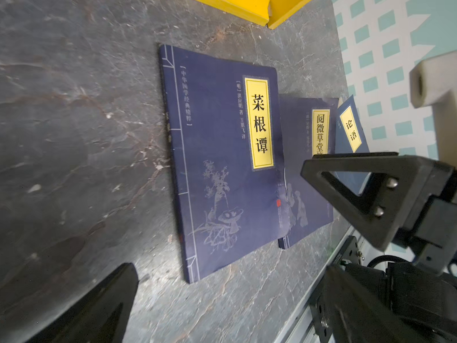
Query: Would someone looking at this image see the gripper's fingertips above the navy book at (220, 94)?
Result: no
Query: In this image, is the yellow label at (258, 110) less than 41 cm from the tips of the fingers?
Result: yes
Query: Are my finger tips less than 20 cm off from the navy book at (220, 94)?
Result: yes
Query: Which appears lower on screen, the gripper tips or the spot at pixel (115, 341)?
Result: the spot at pixel (115, 341)
